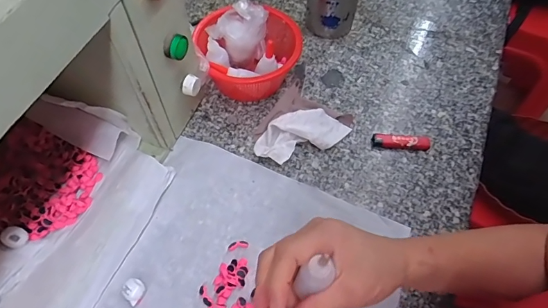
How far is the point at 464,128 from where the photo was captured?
55.1 cm

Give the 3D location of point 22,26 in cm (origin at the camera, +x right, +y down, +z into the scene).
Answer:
(-16.2, -8.2, 24.9)

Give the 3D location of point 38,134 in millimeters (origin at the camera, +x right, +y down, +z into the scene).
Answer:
(-296, -25, 486)

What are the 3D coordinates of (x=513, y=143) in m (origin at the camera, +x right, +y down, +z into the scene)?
(0.479, -0.021, 0.773)

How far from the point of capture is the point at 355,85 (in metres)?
0.589

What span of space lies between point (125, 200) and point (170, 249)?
0.080 m

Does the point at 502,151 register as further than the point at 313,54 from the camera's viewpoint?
Yes

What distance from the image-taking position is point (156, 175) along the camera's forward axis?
1.561 feet

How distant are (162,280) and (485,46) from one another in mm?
604

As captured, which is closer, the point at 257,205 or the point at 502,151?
the point at 257,205

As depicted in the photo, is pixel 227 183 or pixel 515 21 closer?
pixel 227 183

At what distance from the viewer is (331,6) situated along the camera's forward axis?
1.928ft

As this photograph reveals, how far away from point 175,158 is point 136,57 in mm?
169

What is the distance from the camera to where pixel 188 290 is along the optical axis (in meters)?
0.430

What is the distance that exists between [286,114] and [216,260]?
211 millimetres

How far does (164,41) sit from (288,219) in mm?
248

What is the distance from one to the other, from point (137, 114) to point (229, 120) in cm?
13.9

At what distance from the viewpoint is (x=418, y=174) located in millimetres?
513

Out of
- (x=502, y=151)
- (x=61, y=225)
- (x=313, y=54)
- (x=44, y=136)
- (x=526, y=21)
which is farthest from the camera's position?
(x=526, y=21)

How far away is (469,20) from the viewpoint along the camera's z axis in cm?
66.6

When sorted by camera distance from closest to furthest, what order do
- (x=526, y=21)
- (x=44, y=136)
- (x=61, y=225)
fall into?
(x=61, y=225), (x=44, y=136), (x=526, y=21)

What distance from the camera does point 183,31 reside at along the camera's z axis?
0.445 meters

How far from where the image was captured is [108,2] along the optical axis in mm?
318
